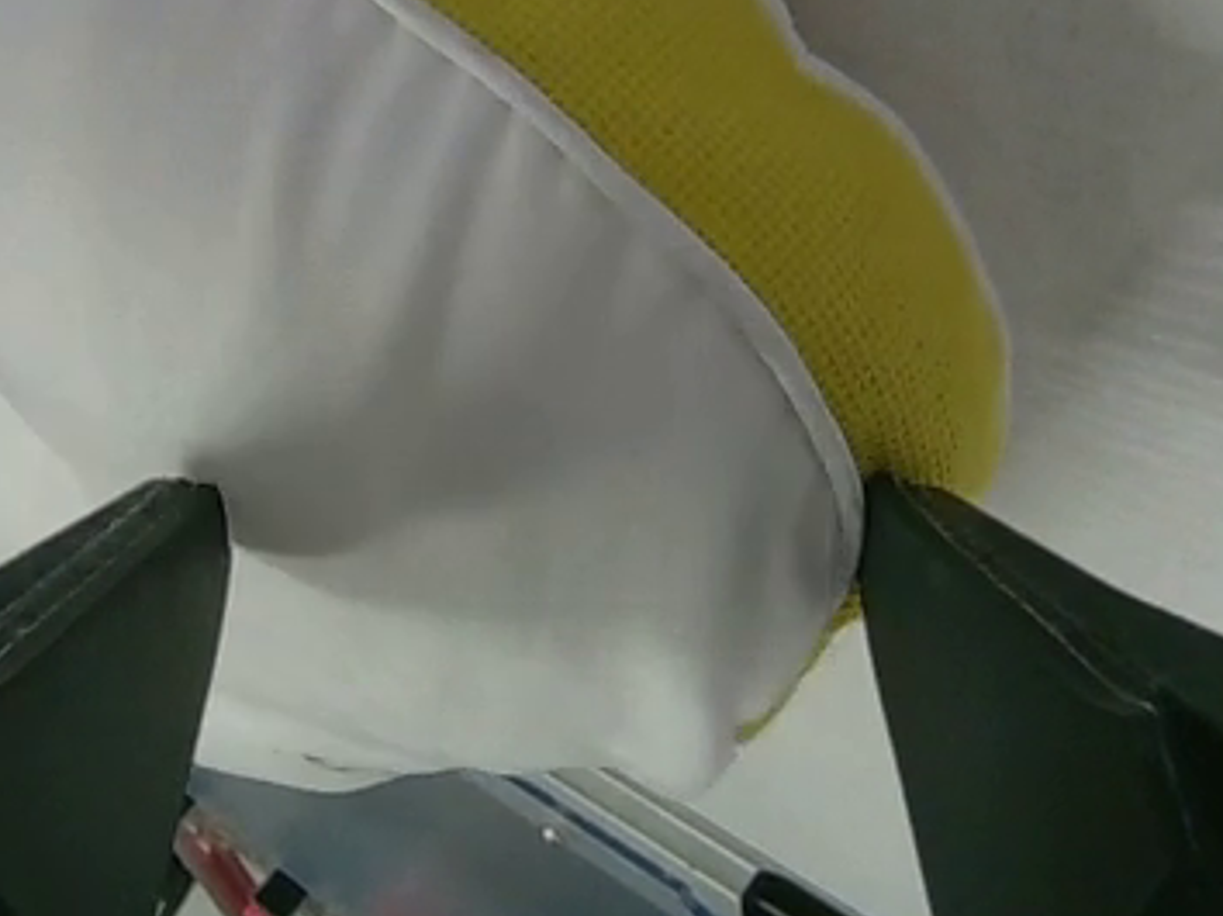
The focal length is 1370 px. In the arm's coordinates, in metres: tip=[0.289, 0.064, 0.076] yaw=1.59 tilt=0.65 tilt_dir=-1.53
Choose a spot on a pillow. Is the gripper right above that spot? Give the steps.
Pillow: pixel (153, 50)
Spot straight below the gripper: (530, 523)
Gap right in the image ≈ -0.046 m
Gap up in the image ≈ 0.043 m
Image right, in the arm's axes = (cos(yaw), sin(yaw)) = (cos(1.59), sin(1.59)) = (-0.019, 1.000)
Image up, in the arm's axes = (-sin(yaw), cos(yaw)) = (-1.000, -0.019)
Move = gap right * image right + gap up * image up = -0.046 * (-0.019, 1.000) + 0.043 * (-1.000, -0.019) = (-0.042, -0.047) m
New position = tip + move = (0.289, 0.064) + (-0.042, -0.047) = (0.247, 0.017) m
Distance to move = sqrt((-0.042)^2 + (-0.047)^2) = 0.063 m
Lined up (within 0.02 m)? 0.063 >= 0.02, so no
